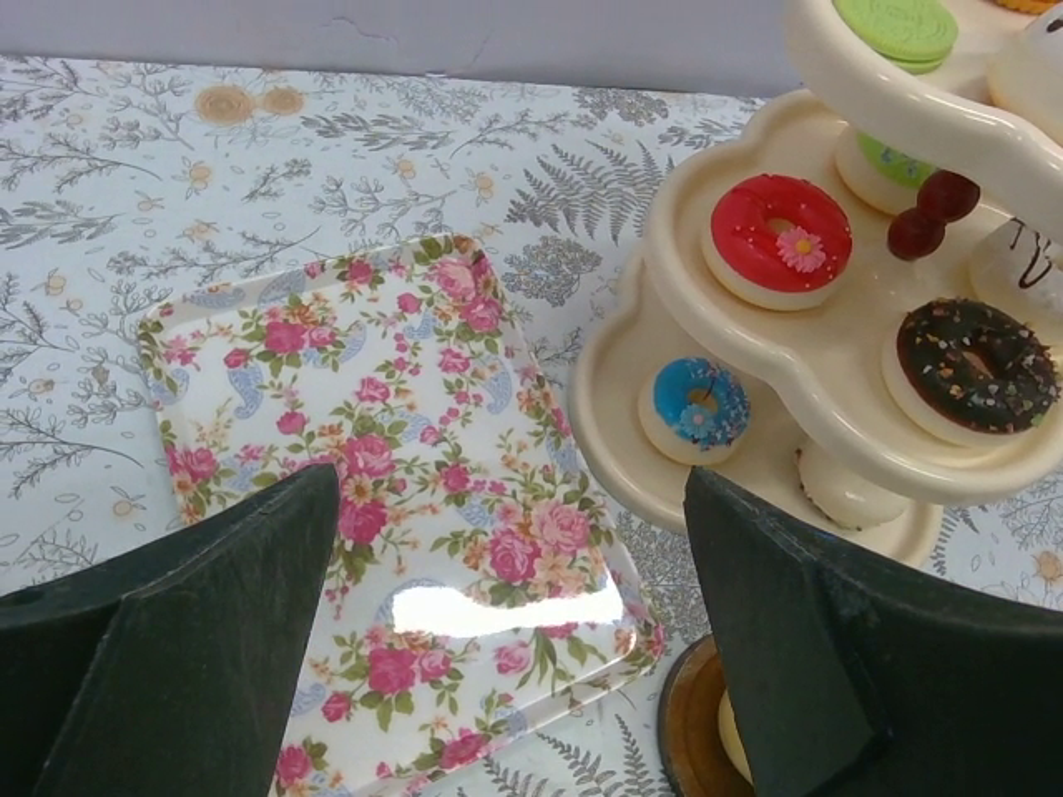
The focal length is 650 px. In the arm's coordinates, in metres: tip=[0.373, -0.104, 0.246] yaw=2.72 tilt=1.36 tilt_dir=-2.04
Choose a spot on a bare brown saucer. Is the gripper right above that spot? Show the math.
Bare brown saucer: pixel (700, 771)
Spot straight below the gripper: (437, 628)
Gap right in the picture ≈ 0.136 m
Gap up in the picture ≈ -0.066 m
Picture right, in the arm's axes = (cos(yaw), sin(yaw)) = (cos(2.72), sin(2.72)) = (-0.912, 0.409)
Picture up, in the arm's axes = (-sin(yaw), cos(yaw)) = (-0.409, -0.912)
Move = gap right × picture right + gap up × picture up = 0.136 × (-0.912, 0.409) + (-0.066) × (-0.409, -0.912) = (-0.097, 0.116) m
New position = tip + move = (0.373, -0.104) + (-0.097, 0.116) = (0.276, 0.012) m
Length of the move = √((-0.097)² + 0.116²) = 0.151 m
Lined up (within 0.02 m)? 0.151 ≥ 0.02, so no
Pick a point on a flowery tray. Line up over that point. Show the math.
Flowery tray: pixel (482, 610)
Spot straight below the gripper: (437, 628)
Gap right in the picture ≈ 0.024 m
Gap up in the picture ≈ 0.011 m
Picture right, in the arm's axes = (cos(yaw), sin(yaw)) = (cos(2.72), sin(2.72)) = (-0.912, 0.409)
Picture up, in the arm's axes = (-sin(yaw), cos(yaw)) = (-0.409, -0.912)
Move = gap right × picture right + gap up × picture up = 0.024 × (-0.912, 0.409) + 0.011 × (-0.409, -0.912) = (-0.026, 0.000) m
New position = tip + move = (0.373, -0.104) + (-0.026, 0.000) = (0.347, -0.104) m
Length of the move = √((-0.026)² + 0.000²) = 0.026 m
Lined up before the move (within 0.02 m)? 0.026 ≥ 0.02, so no
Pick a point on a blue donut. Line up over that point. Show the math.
Blue donut: pixel (710, 430)
Spot straight below the gripper: (437, 628)
Gap right in the picture ≈ 0.149 m
Gap up in the picture ≈ 0.110 m
Picture right, in the arm's axes = (cos(yaw), sin(yaw)) = (cos(2.72), sin(2.72)) = (-0.912, 0.409)
Picture up, in the arm's axes = (-sin(yaw), cos(yaw)) = (-0.409, -0.912)
Move = gap right × picture right + gap up × picture up = 0.149 × (-0.912, 0.409) + 0.110 × (-0.409, -0.912) = (-0.181, -0.039) m
New position = tip + move = (0.373, -0.104) + (-0.181, -0.039) = (0.192, -0.143) m
Length of the move = √((-0.181)² + (-0.039)²) = 0.185 m
Lined up before the move (within 0.02 m)? 0.185 ≥ 0.02, so no
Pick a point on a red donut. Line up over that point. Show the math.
Red donut: pixel (803, 258)
Spot straight below the gripper: (437, 628)
Gap right in the picture ≈ 0.136 m
Gap up in the picture ≈ 0.132 m
Picture right, in the arm's axes = (cos(yaw), sin(yaw)) = (cos(2.72), sin(2.72)) = (-0.912, 0.409)
Picture up, in the arm's axes = (-sin(yaw), cos(yaw)) = (-0.409, -0.912)
Move = gap right × picture right + gap up × picture up = 0.136 × (-0.912, 0.409) + 0.132 × (-0.409, -0.912) = (-0.178, -0.065) m
New position = tip + move = (0.373, -0.104) + (-0.178, -0.065) = (0.195, -0.169) m
Length of the move = √((-0.178)² + (-0.065)²) = 0.189 m
Lined up before the move (within 0.02 m)? 0.189 ≥ 0.02, so no
